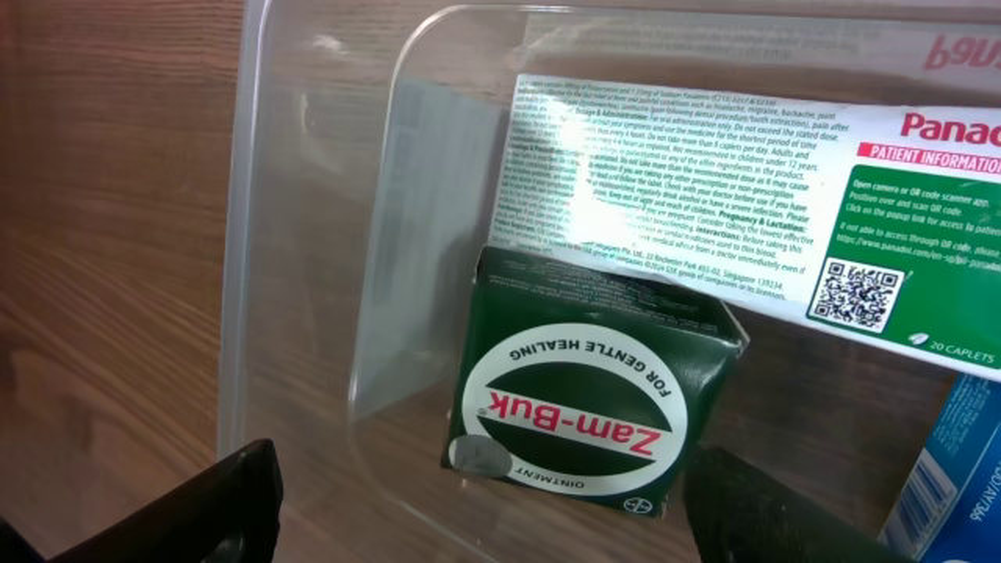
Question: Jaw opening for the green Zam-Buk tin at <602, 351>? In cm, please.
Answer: I'd put it at 5.9 centimetres.

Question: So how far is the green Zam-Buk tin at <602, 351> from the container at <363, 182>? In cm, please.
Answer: 13.6 centimetres

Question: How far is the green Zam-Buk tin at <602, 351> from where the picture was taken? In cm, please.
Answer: It's about 11.7 centimetres away.

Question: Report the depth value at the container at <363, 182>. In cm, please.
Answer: Looks like 21.1 centimetres.

